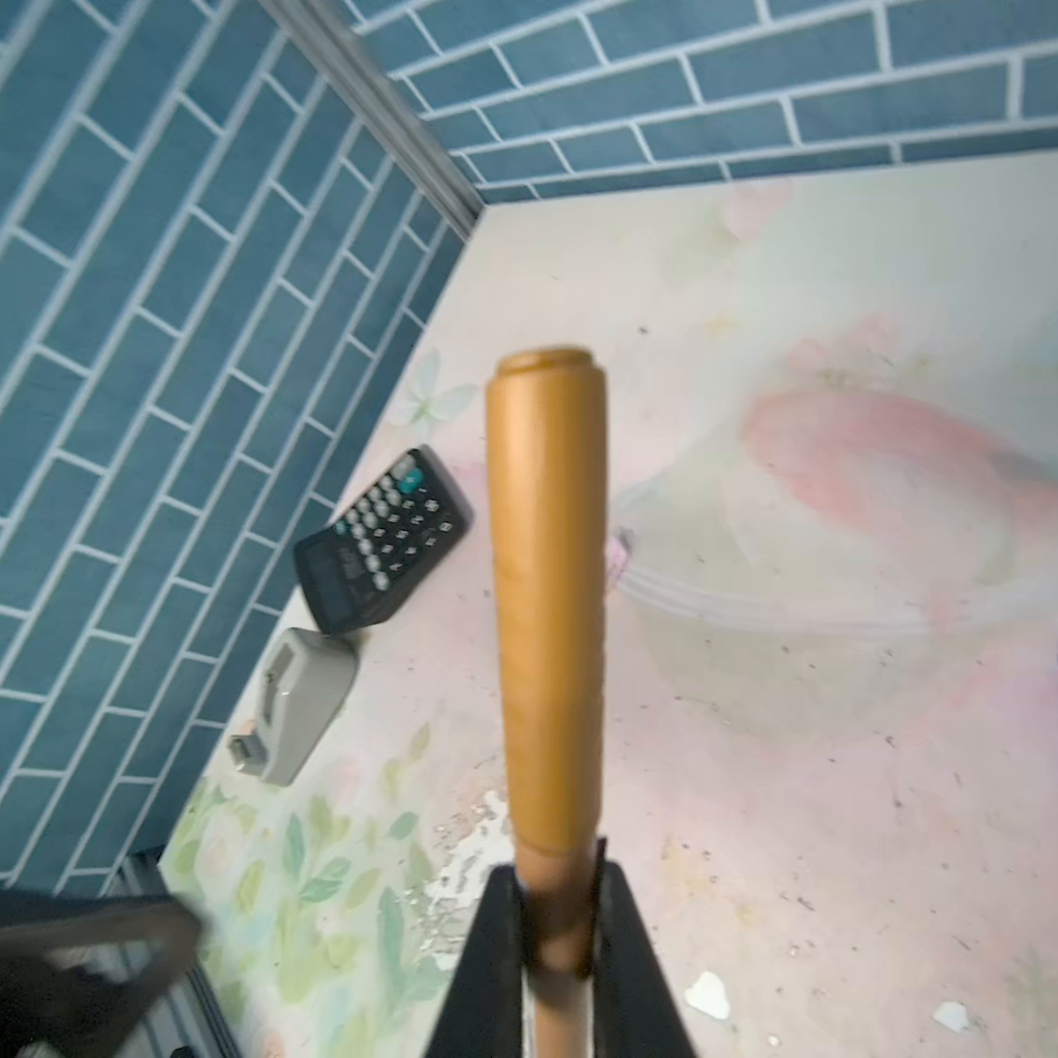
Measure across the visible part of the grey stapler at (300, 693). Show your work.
Actual span: about 12.2 cm
Edge pixels: (260, 779), (327, 636)
Span in the image = sqrt((327 - 260)^2 + (779 - 636)^2) = 158 px
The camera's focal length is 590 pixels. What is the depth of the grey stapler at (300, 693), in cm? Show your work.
Distance from the camera = focal length * actual span / span in the image = 590 * 12.2 / 158 = 45.6 cm
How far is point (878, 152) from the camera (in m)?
0.391
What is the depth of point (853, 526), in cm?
32.1
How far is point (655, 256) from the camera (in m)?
0.470
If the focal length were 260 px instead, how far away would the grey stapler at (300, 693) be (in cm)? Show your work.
Distance from the camera = focal length * actual span / span in the image = 260 * 12.2 / 158 = 20.1 cm
